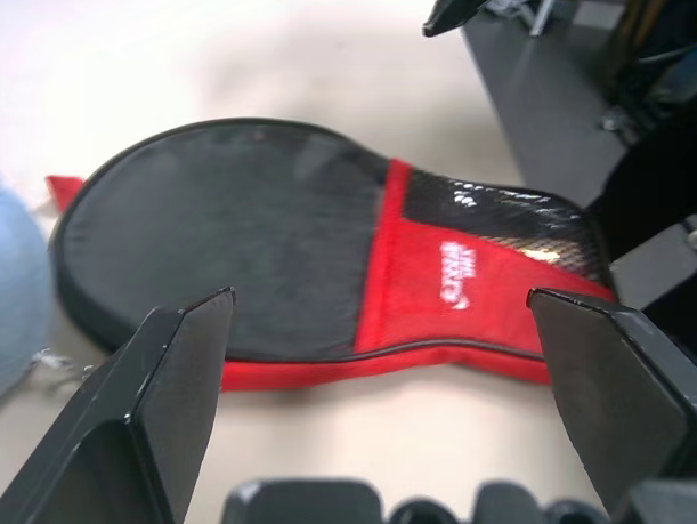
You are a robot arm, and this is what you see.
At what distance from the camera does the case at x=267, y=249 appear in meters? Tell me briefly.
About 0.198 metres.
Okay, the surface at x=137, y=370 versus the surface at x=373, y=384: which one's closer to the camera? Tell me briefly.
That would be the surface at x=137, y=370.
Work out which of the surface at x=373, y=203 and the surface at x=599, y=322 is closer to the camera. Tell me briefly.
Should be the surface at x=599, y=322.
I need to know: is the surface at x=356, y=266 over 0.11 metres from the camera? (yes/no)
Yes
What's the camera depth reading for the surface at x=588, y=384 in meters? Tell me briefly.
The depth is 0.080 metres.
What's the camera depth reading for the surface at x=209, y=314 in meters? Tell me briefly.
I'd say 0.090 metres.
